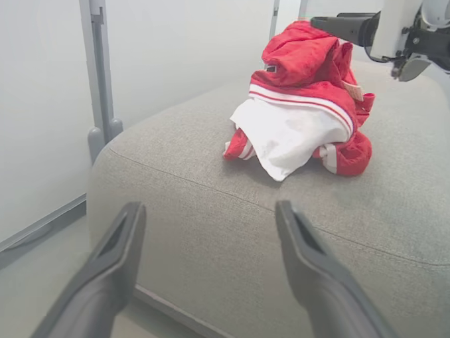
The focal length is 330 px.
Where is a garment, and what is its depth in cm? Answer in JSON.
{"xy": [303, 113], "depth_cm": 39.9}
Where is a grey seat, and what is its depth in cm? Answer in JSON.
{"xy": [391, 216], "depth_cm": 36.1}
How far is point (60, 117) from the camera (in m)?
0.708
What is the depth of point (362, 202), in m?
0.376
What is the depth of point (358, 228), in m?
0.355
